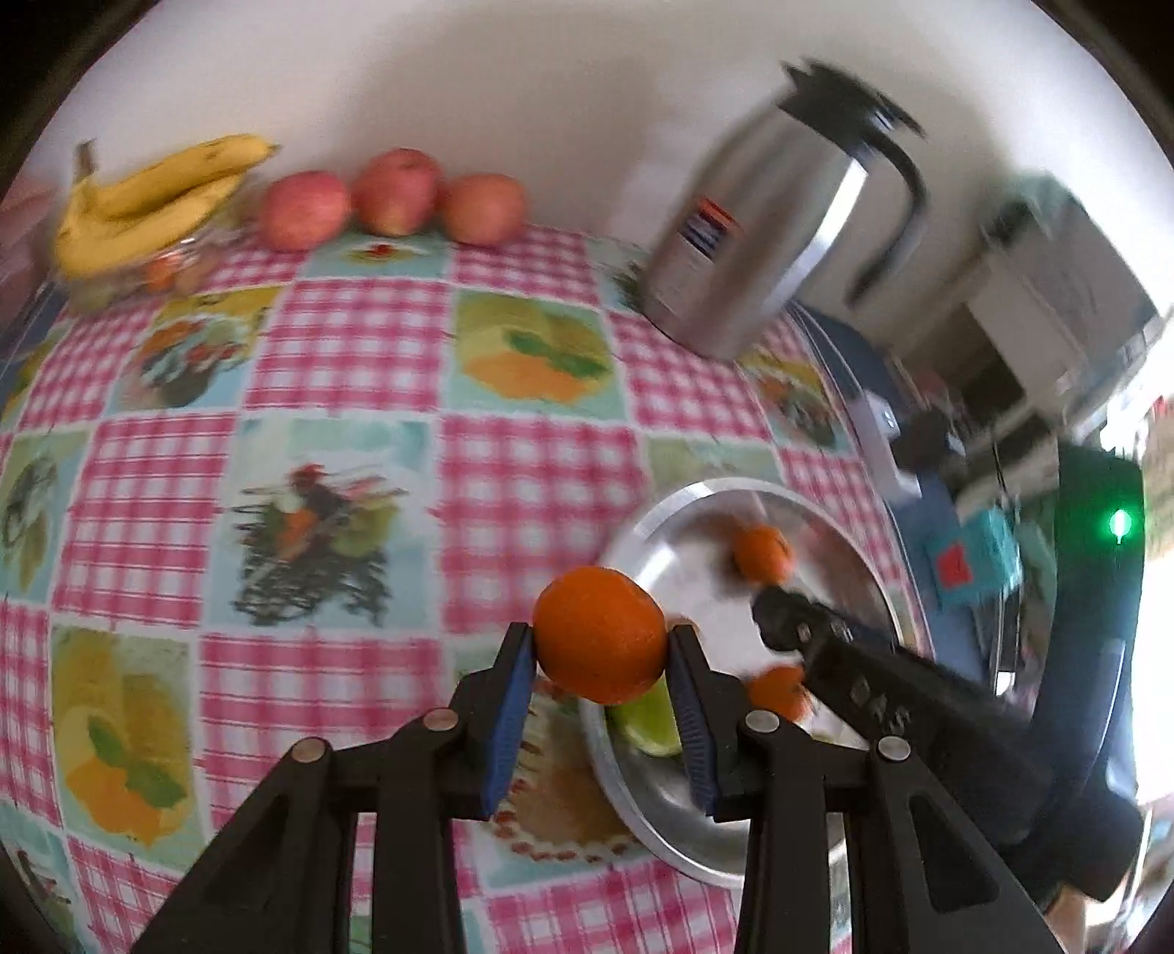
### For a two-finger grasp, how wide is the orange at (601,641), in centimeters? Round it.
4 cm

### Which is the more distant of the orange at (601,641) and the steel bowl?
The steel bowl

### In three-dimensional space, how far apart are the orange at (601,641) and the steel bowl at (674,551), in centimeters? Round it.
14 cm

